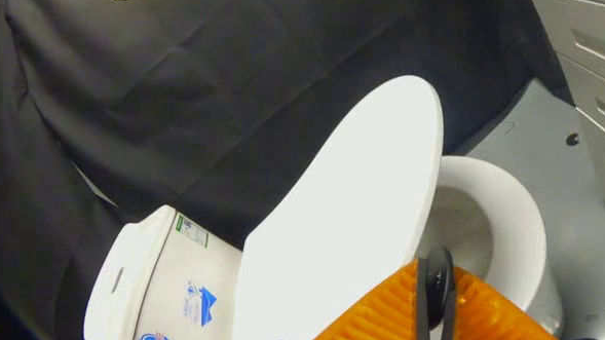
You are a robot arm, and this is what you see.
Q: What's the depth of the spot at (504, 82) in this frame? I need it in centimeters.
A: 96 centimeters, roughly.
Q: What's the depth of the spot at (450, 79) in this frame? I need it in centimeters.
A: 94 centimeters, roughly.
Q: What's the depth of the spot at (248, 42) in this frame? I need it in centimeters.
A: 91 centimeters, roughly.
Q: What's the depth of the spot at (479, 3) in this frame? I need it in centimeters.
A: 82 centimeters, roughly.
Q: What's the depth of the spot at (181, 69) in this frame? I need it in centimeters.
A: 96 centimeters, roughly.
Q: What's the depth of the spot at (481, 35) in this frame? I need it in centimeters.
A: 88 centimeters, roughly.
